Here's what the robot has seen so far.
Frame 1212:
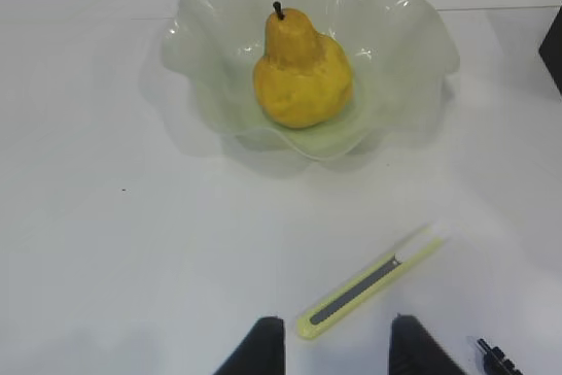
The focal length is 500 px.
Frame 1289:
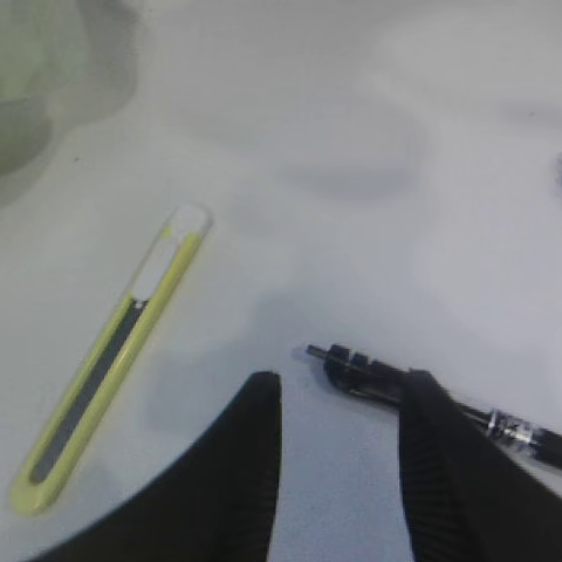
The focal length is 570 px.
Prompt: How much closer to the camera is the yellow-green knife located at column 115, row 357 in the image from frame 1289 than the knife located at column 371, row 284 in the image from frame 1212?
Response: 10.2 centimeters

